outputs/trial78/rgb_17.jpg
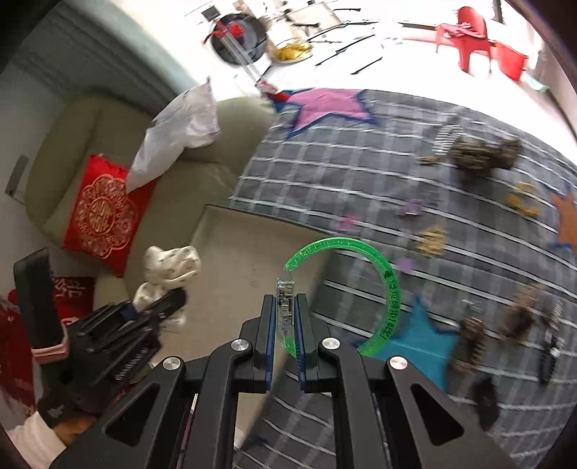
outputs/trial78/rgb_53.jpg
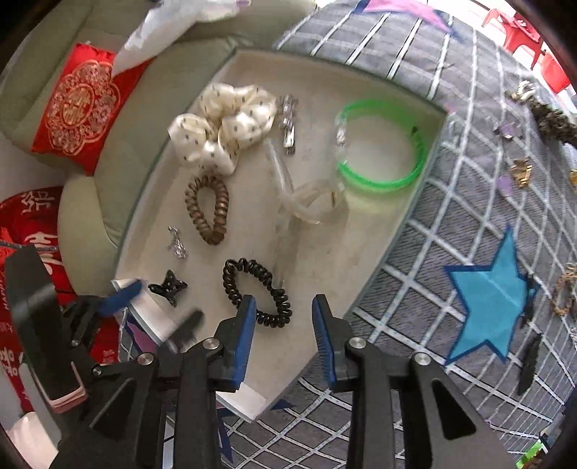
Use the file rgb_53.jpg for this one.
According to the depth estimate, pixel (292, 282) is 7 in from the camera.
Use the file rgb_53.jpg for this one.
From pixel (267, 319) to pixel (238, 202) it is 4 in.
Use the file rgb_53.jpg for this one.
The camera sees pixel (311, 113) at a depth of 6 in.
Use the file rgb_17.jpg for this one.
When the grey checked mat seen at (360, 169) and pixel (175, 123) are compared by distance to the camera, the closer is the grey checked mat seen at (360, 169).
